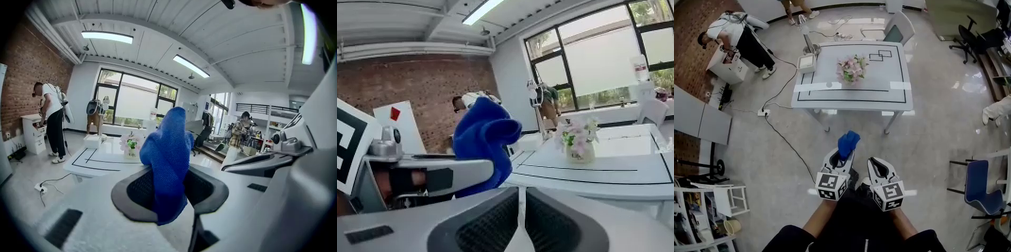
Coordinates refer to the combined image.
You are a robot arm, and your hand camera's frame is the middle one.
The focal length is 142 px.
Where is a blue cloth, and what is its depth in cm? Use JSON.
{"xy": [482, 142], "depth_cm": 16.1}
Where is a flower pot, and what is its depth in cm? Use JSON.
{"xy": [579, 141], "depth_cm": 51.5}
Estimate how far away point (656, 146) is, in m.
0.48
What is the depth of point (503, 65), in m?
3.87
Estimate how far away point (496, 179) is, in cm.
16.4
